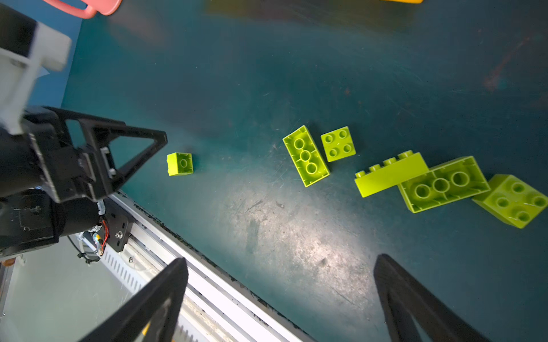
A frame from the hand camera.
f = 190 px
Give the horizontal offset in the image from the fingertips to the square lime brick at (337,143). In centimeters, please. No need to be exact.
right: 7
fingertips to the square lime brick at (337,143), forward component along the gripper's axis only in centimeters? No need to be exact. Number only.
15
